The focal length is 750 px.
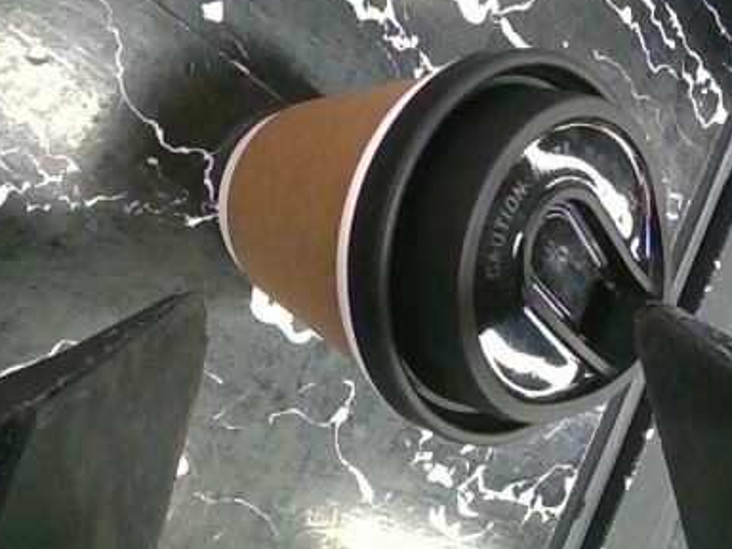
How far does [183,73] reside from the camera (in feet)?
0.697

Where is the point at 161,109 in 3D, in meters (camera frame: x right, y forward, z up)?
(-0.057, 0.211, 0.046)

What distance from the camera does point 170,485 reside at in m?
0.136

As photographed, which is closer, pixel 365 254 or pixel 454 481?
pixel 365 254

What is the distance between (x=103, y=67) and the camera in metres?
0.201

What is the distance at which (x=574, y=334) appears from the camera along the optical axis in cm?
16.0

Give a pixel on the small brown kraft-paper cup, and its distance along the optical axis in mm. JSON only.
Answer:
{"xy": [309, 206], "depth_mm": 160}

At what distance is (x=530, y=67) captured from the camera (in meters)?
0.151

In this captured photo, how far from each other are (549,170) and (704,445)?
0.060 metres

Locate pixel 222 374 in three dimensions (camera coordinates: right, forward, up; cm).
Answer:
(-4.4, 23.9, -3.1)

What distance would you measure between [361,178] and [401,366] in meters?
0.038

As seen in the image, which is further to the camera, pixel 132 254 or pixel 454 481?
pixel 454 481

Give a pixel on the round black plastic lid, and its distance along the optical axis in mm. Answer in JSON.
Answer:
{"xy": [528, 244], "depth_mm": 145}

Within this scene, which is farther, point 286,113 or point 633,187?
point 286,113

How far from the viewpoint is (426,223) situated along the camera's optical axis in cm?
13.9

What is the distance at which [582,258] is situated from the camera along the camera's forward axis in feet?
0.534

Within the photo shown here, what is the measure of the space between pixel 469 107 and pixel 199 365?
2.87 inches

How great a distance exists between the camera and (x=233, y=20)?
0.217 meters

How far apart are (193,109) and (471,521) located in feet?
0.677
